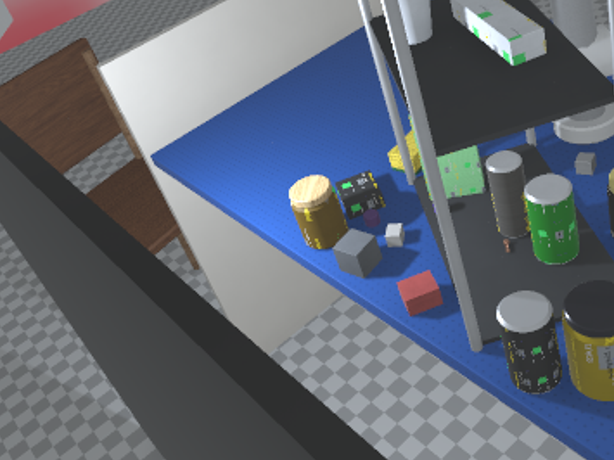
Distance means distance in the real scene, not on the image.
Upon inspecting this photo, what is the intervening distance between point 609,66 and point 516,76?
0.401 metres

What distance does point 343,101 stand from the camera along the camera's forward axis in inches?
65.05

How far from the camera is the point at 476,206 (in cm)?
122.7

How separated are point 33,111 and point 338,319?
0.996 meters

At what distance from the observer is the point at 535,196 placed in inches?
39.94

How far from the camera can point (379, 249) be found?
120.1 cm

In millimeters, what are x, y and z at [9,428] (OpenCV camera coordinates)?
(-835, 555, 2261)

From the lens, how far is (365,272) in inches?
46.77

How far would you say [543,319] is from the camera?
86.1 centimetres

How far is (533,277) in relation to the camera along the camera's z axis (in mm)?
1069

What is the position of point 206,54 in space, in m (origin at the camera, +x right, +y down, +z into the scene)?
(-0.226, -0.398, 1.705)

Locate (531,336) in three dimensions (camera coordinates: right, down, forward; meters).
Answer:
(0.261, 0.123, 0.864)

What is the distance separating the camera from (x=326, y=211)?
4.023 feet

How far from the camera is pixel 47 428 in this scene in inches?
87.13
